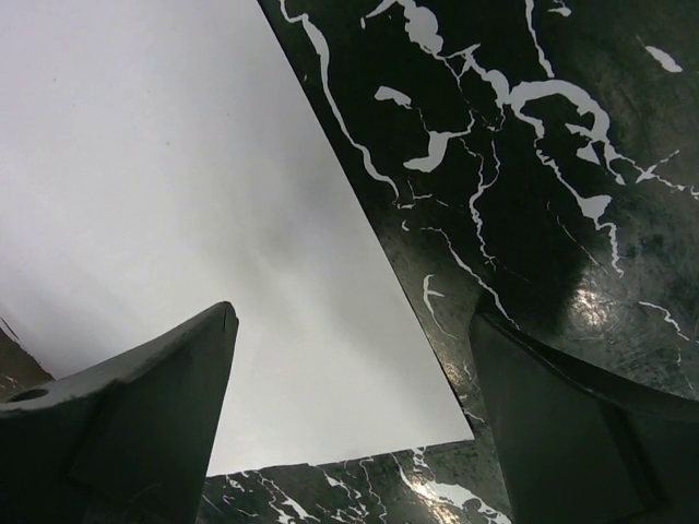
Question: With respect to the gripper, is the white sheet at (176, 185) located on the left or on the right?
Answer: left

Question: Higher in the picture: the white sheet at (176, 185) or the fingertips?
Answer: the white sheet at (176, 185)

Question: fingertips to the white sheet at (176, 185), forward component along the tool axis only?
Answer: 0.049 meters

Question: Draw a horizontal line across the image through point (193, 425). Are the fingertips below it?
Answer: no

